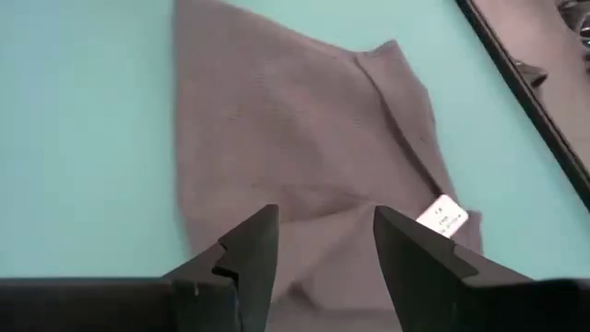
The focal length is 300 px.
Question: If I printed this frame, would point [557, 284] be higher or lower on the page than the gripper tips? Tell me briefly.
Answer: Point [557, 284] is lower in the frame.

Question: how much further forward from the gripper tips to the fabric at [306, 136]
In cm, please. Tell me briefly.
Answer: 23.7 cm along the approach axis.

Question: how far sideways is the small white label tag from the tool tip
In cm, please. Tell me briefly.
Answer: Best guess: 16.0 cm to the right.

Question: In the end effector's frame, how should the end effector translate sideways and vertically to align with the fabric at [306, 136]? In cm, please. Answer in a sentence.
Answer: Move the gripper 0.2 cm to the right and 3.2 cm down.

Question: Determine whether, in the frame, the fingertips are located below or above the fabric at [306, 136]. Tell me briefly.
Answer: The fingertips appear below the fabric at [306, 136] in the frame.

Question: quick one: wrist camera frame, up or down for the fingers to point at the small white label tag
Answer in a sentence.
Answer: Go down.

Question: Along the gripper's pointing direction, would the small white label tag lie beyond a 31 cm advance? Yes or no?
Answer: No.

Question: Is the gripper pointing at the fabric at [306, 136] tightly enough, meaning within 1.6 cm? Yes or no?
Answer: No.

